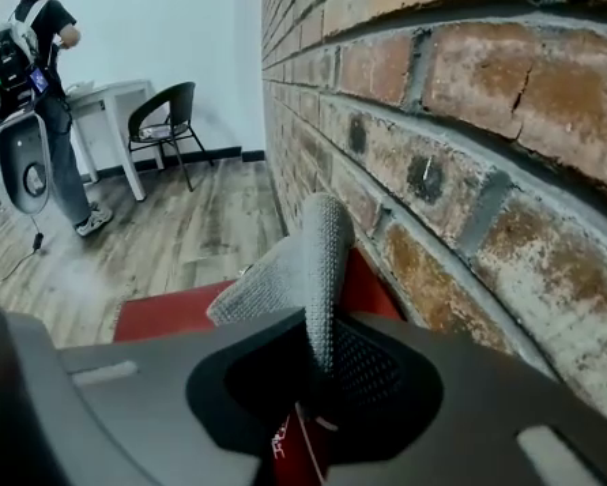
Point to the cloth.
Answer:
[298, 262]

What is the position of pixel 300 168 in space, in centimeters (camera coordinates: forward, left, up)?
(41.8, 0.9, 15.8)

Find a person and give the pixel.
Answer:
(53, 15)

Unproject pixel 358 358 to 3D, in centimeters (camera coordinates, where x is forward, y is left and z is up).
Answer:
(8.2, -2.2, -5.0)

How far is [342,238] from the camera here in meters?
0.111

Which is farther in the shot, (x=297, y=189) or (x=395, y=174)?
(x=297, y=189)

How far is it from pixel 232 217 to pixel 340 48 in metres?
1.029

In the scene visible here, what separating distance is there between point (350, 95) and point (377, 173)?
0.082 m

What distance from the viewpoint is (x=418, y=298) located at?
0.128 m

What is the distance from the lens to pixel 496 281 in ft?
0.230

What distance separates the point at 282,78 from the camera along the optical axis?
0.449 m

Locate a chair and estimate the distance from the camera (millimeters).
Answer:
(169, 124), 1102 millimeters

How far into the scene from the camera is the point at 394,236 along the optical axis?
5.64 inches

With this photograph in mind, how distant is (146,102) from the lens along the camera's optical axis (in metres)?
0.829

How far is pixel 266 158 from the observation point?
1540 mm

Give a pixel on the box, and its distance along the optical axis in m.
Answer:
(173, 311), 0.130 m

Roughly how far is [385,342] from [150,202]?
156.5 centimetres

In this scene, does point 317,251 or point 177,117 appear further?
point 177,117

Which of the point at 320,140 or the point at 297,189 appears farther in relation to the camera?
the point at 297,189

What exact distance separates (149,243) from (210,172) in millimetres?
774

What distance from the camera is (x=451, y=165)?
80 mm
